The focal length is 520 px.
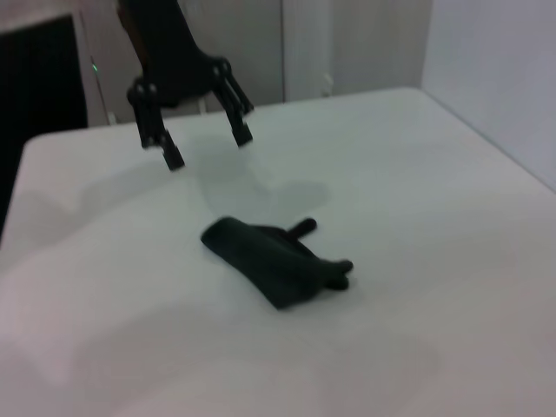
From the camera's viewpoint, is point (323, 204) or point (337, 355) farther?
point (323, 204)

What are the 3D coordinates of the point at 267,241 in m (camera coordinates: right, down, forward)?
(-0.015, 0.029, 0.487)

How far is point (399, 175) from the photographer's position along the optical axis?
636mm

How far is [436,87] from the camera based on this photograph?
79.3cm

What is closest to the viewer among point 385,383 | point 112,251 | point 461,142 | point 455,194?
point 385,383

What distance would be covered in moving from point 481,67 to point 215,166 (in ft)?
1.204

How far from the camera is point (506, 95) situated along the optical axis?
0.648m

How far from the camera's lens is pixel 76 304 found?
1.533 ft

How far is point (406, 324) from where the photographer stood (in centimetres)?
44.7

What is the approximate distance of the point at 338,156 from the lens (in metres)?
0.676

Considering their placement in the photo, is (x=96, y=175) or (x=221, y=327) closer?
(x=221, y=327)

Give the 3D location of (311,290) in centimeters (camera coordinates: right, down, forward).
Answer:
(2.4, 6.9, 44.8)

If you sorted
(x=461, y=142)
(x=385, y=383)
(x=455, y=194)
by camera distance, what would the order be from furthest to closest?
(x=461, y=142), (x=455, y=194), (x=385, y=383)

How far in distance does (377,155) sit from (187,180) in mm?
243

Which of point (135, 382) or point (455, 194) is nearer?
point (135, 382)

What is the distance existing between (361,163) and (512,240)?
0.664 feet

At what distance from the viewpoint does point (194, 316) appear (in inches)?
17.90

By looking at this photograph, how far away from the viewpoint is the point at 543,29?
22.66 inches

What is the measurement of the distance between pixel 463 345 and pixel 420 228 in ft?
0.504

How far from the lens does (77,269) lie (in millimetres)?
504

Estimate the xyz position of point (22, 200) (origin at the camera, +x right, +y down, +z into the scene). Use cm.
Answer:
(-29.5, -1.1, 59.9)

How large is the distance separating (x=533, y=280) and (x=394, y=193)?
177 millimetres

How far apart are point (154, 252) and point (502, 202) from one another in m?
0.381
